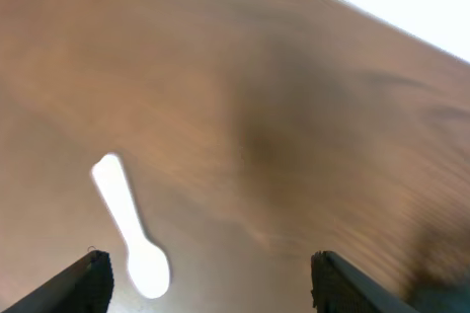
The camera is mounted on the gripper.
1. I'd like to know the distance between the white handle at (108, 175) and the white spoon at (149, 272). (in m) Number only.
0.115
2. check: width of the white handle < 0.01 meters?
no
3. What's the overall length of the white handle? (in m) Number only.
0.104
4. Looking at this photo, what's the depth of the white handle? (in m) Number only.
0.371
